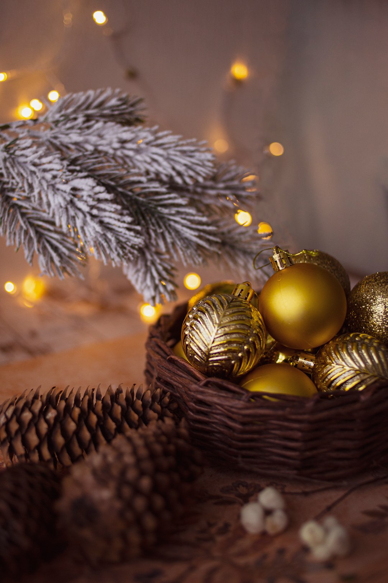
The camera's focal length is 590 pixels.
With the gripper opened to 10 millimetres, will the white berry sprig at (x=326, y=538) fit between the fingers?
No
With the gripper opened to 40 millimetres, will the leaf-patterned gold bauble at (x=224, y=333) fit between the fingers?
No
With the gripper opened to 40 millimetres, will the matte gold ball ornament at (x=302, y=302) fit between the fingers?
No
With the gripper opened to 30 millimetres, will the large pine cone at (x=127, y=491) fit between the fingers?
No
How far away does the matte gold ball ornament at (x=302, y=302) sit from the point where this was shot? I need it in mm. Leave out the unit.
406
